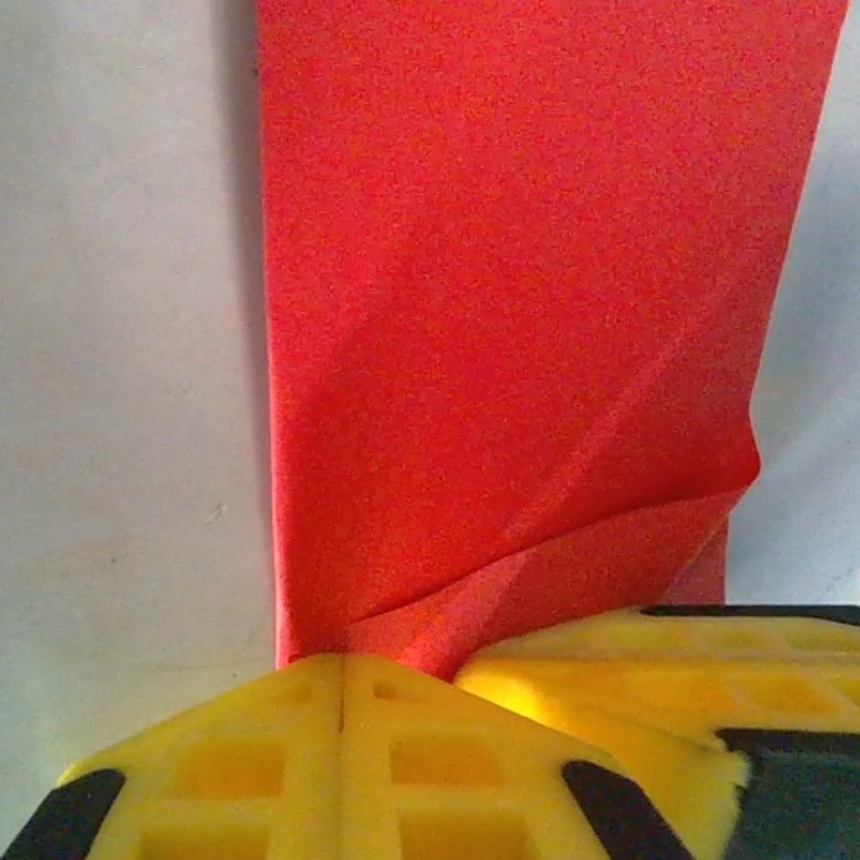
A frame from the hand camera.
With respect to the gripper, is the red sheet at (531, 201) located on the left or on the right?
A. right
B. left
A. right
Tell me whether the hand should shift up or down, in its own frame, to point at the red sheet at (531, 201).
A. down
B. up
B. up
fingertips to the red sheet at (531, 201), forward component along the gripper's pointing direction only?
1.7 centimetres
